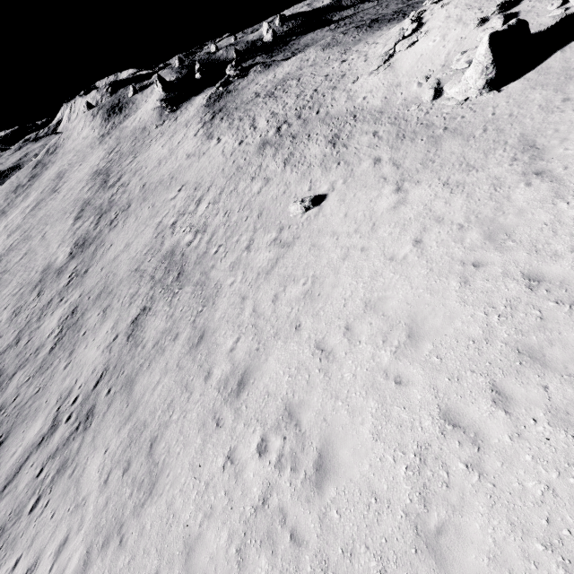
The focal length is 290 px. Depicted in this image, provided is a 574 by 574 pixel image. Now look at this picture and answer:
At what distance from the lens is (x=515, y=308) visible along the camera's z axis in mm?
6871

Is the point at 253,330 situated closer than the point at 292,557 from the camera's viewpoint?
No

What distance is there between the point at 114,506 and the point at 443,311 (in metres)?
12.2

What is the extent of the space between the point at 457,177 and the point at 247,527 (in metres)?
13.5

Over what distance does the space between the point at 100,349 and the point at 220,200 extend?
530 inches

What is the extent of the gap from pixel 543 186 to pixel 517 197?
713 mm

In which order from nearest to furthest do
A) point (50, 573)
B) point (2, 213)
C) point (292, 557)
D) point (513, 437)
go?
point (513, 437), point (292, 557), point (50, 573), point (2, 213)

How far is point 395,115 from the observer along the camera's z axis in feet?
57.2

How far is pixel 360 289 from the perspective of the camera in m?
10.2

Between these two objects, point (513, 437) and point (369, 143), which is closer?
point (513, 437)

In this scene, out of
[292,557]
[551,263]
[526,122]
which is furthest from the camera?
[526,122]

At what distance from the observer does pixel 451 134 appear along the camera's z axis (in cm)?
1339

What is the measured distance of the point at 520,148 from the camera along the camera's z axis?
34.4 feet

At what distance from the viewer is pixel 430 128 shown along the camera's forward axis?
48.1ft

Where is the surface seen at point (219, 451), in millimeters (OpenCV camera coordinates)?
(-2072, 5035, 8781)

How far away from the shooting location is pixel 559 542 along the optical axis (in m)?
4.27

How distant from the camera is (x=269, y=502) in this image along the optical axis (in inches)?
275

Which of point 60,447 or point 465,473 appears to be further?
point 60,447

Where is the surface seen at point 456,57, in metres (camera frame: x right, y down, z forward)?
(9.57, -12.97, 16.25)

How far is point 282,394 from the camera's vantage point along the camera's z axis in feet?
29.3

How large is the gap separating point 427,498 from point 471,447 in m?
1.29

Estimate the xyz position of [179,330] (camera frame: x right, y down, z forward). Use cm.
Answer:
(-559, 227, 1496)

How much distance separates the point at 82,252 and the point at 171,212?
34.7 ft
